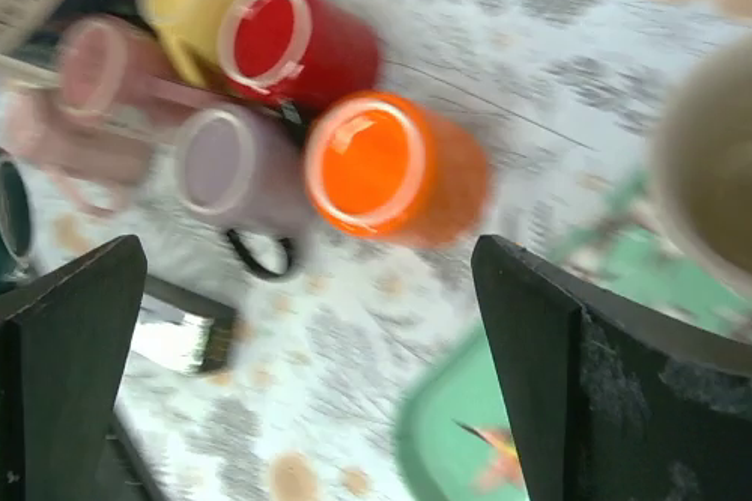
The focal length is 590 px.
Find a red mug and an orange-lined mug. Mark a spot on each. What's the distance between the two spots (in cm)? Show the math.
Red mug: pixel (294, 48), depth ≈ 36.9 cm
Orange-lined mug: pixel (397, 173), depth ≈ 31.6 cm
Offset across the image ≈ 9.7 cm
Depth offset = 36.9 - 31.6 = 5.3 cm
Straight-line distance = sqrt(offset across the image^2 + depth offset^2) = sqrt(9.7^2 + 5.3^2) = 11.1 cm
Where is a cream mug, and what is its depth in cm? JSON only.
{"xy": [737, 163], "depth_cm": 28.9}
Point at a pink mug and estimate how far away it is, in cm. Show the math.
Location: (72, 151)
Opposite edges: (6, 118), (136, 186)
Size in pixels = sqrt((136 - 6)^2 + (186 - 118)^2) = 147 px
Actual size ≈ 12.8 cm
Depth = focal length * actual size / size in pixels = 590 * 12.8 / 147 = 51.4 cm
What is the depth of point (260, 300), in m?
0.46
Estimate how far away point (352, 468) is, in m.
0.40
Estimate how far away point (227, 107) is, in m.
0.39
